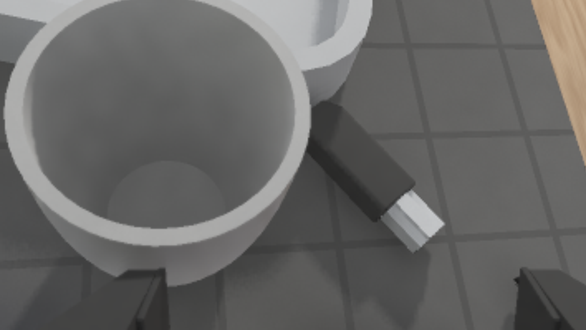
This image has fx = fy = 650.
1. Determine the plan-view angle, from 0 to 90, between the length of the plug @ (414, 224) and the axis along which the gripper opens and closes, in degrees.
47
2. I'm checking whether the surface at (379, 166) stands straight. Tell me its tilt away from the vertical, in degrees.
90
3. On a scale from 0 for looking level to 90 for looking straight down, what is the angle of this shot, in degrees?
64
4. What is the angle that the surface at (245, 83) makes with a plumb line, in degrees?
4
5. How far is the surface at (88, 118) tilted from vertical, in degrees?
9
